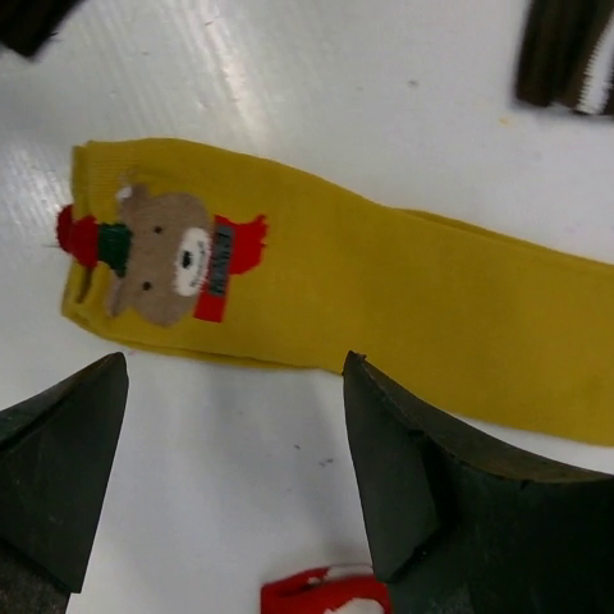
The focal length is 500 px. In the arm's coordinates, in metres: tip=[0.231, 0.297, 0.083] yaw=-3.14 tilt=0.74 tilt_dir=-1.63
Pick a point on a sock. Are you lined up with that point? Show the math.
Sock: pixel (344, 589)
Where the gripper would land if it went straight down: (230, 328)
Gap right in the image: about 0.053 m
Gap up in the image: about -0.126 m
Image right, in the arm's axes = (cos(yaw), sin(yaw)) = (cos(-3.14), sin(-3.14)) = (-1.000, -0.002)
Image up, in the arm's axes = (-sin(yaw), cos(yaw)) = (0.002, -1.000)
Move = gap right * image right + gap up * image up = 0.053 * (-1.000, -0.002) + (-0.126) * (0.002, -1.000) = (-0.053, 0.126) m
Goal = tip + move = (0.231, 0.297) + (-0.053, 0.126) = (0.178, 0.423) m
Length of the move = sqrt((-0.053)^2 + 0.126^2) = 0.137 m
Lined up (within 0.02 m)? 0.137 >= 0.02, so no
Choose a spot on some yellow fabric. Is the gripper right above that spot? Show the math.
Yellow fabric: pixel (505, 331)
Where the gripper would land if it went straight down: (230, 328)
Gap right in the image: about 0.121 m
Gap up in the image: about -0.003 m
Image right, in the arm's axes = (cos(yaw), sin(yaw)) = (cos(-3.14), sin(-3.14)) = (-1.000, -0.002)
Image up, in the arm's axes = (-sin(yaw), cos(yaw)) = (0.002, -1.000)
Move = gap right * image right + gap up * image up = 0.121 * (-1.000, -0.002) + (-0.003) * (0.002, -1.000) = (-0.121, 0.003) m
Goal = tip + move = (0.231, 0.297) + (-0.121, 0.003) = (0.110, 0.300) m
Length of the move = sqrt((-0.121)^2 + 0.003^2) = 0.121 m
Lined up (within 0.02 m)? 0.121 >= 0.02, so no
